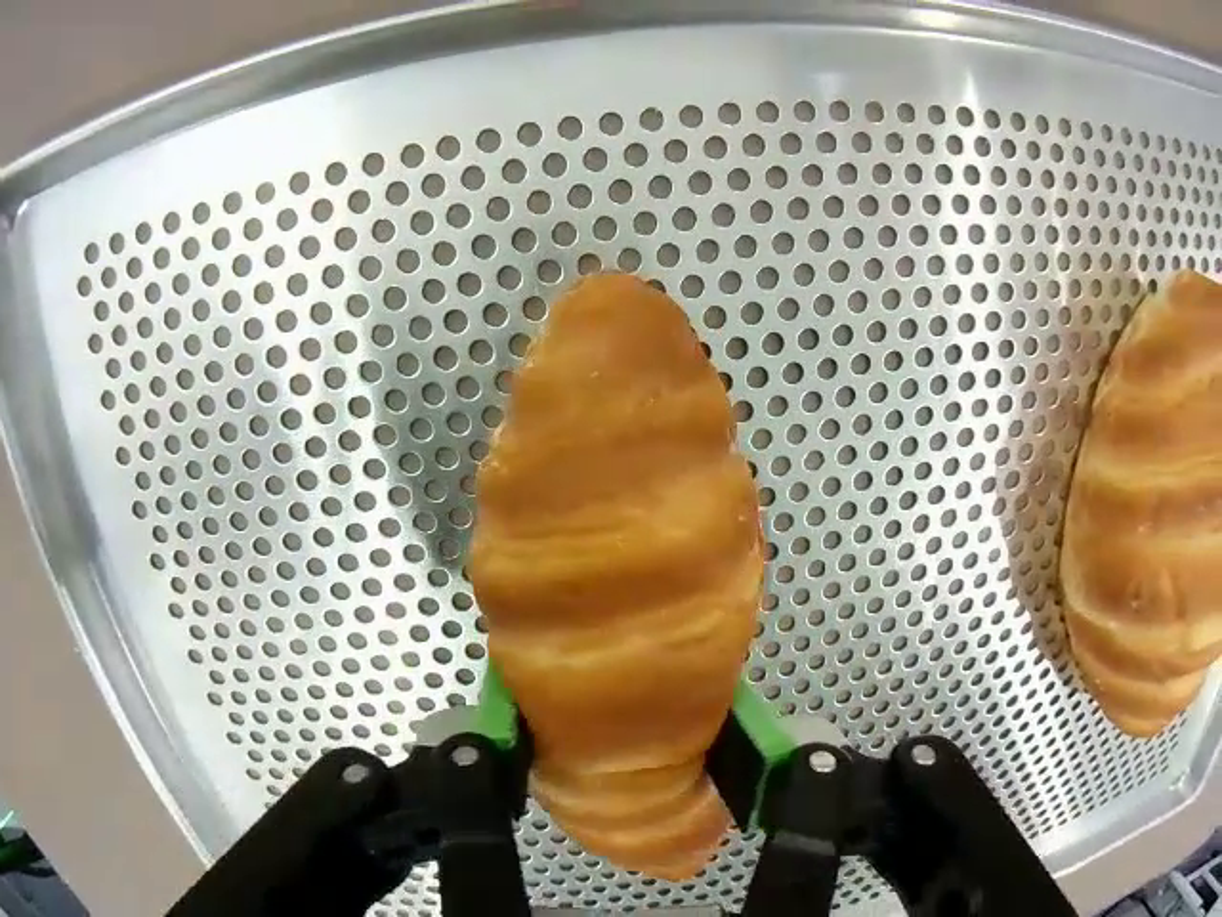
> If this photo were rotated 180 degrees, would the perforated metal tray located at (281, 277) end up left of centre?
no
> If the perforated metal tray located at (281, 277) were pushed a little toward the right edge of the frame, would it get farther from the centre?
no
